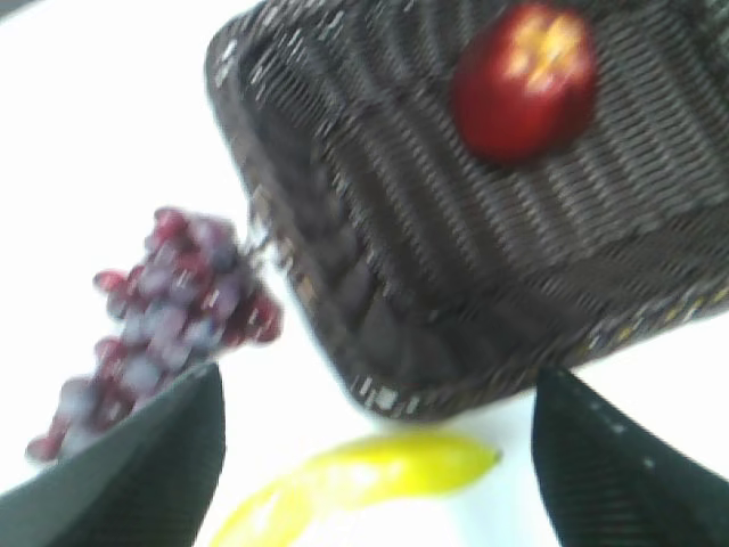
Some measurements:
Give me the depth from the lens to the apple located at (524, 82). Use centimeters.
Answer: 28 centimeters
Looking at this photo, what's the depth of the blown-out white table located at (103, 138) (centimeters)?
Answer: 31 centimeters
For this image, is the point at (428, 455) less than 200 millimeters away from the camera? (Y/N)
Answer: N
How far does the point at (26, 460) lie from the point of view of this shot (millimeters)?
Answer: 308 millimeters
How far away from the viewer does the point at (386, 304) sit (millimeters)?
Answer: 313 millimeters
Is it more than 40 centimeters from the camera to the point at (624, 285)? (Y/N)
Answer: N
